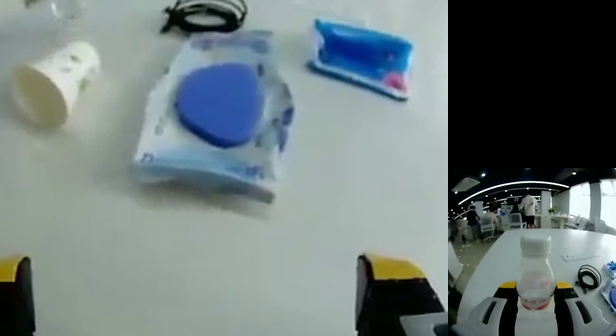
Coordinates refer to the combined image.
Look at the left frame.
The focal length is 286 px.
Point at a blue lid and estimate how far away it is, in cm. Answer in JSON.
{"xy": [217, 109], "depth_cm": 24.4}
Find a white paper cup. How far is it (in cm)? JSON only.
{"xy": [55, 81], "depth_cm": 22.4}
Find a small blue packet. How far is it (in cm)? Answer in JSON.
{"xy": [361, 56], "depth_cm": 28.7}
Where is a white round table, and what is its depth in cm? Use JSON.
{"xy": [401, 210], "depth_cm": 17.3}
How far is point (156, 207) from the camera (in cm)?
19.8
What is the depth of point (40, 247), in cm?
17.7
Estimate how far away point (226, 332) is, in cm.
13.6
